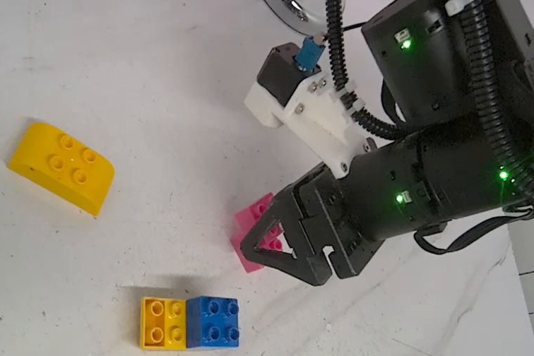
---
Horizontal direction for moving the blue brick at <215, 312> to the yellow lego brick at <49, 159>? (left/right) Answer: Left
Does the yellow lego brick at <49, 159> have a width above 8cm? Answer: No
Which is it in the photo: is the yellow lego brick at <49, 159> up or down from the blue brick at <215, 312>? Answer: Up
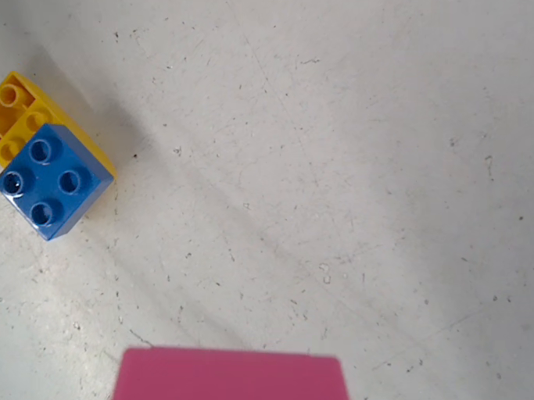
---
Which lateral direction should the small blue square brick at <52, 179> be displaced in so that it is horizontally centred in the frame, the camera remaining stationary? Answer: Right
